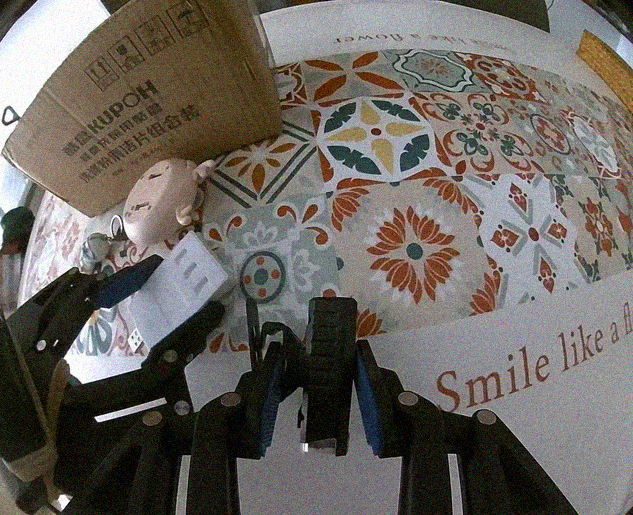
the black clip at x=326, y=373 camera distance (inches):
3.9
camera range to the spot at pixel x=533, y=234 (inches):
5.3
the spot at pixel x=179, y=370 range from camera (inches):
4.2
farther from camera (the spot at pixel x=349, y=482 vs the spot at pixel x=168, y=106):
spot at pixel x=168, y=106
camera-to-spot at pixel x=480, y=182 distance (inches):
6.1
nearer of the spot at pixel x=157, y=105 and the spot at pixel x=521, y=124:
spot at pixel x=157, y=105
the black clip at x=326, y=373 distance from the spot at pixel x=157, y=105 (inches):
7.5
